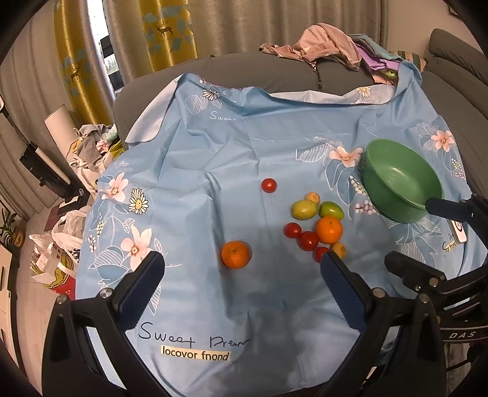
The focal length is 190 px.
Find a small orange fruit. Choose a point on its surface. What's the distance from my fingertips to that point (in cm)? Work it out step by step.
Where the fingertips would meet: pixel (244, 248), depth ≈ 13.1 cm
Small orange fruit: pixel (236, 253), depth ≈ 25.2 cm
Ahead = object depth - fingertip depth = 25.2 - 13.1 = 12.1 cm
Right of the fingertips ≈ -1.1 cm
Down from the fingertips ≈ 3.9 cm
Straight-line distance = √(ahead² + right² + down²) = √(12.1² + (-1.1)² + 3.9²) = 12.8 cm
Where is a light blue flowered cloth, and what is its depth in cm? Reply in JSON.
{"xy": [261, 328], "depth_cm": 19.2}
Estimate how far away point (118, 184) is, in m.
0.393
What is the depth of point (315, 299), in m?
0.214
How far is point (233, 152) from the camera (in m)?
0.404
